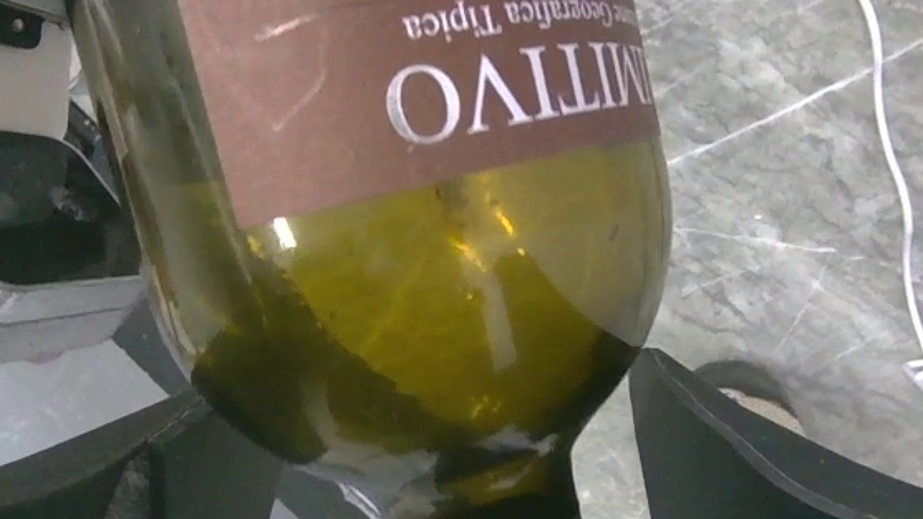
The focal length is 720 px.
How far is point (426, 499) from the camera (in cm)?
9.9
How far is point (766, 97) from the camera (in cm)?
40.3
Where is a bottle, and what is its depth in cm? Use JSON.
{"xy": [358, 32], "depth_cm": 7.7}
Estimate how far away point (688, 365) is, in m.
0.44
